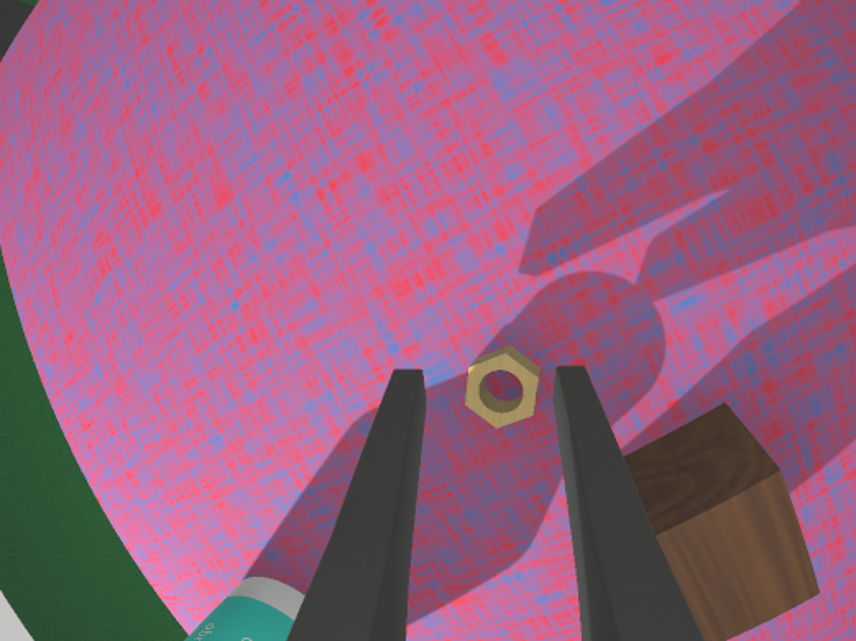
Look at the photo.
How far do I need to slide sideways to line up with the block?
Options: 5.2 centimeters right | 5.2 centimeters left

5.2 centimeters right

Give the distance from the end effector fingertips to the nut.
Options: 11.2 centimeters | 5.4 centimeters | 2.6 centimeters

2.6 centimeters

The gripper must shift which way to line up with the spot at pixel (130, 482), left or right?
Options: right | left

left

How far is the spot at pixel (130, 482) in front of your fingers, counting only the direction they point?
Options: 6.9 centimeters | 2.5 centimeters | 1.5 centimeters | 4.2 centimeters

2.5 centimeters

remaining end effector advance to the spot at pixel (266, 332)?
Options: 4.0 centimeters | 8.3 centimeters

4.0 centimeters

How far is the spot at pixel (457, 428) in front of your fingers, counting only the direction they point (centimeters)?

1.8 centimeters.

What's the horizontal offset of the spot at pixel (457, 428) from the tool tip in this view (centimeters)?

1.0 centimeters left.

